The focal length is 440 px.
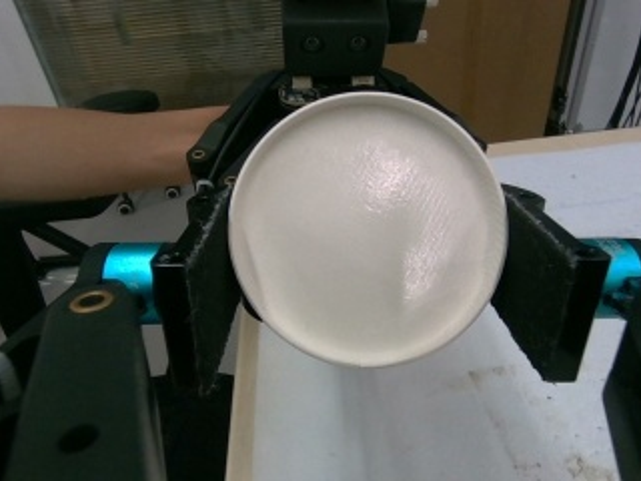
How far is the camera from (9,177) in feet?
1.175

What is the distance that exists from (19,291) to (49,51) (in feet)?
6.265

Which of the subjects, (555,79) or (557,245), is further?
(555,79)

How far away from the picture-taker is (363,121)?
9.8cm

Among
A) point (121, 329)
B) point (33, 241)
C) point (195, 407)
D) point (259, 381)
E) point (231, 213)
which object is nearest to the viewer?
point (121, 329)

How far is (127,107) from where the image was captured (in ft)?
5.850

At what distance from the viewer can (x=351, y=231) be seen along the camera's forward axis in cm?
9.7

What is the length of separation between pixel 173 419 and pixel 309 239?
0.380 meters

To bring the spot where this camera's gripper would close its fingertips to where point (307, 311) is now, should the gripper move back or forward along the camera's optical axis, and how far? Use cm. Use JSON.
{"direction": "back", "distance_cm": 1.8}

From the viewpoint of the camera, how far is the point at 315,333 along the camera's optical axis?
9.3cm

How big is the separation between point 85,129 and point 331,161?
0.327 m

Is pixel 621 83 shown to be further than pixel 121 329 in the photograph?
Yes

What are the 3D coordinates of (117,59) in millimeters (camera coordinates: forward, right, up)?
(1997, -933, 833)

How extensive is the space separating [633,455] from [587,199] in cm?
45.2

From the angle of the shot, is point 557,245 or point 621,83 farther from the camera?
point 621,83

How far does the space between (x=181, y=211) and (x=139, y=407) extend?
1.949m

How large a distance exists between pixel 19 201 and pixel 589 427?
486mm

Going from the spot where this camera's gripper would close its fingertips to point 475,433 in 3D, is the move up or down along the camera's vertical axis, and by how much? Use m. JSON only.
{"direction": "down", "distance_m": 0.104}

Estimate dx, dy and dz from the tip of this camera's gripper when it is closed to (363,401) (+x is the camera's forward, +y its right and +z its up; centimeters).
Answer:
(15.9, 1.7, -9.4)

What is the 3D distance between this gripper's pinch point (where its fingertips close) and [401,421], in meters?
0.181

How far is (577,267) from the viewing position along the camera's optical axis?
0.237ft

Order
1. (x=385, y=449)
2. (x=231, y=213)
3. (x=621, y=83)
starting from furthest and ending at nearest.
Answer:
1. (x=621, y=83)
2. (x=385, y=449)
3. (x=231, y=213)

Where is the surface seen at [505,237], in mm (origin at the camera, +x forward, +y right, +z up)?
(93, 40, 1)

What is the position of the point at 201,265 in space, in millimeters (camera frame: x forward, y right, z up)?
(81, -22, -5)

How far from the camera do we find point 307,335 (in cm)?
9.3

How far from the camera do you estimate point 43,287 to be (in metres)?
1.496

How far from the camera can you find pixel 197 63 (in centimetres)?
206.7
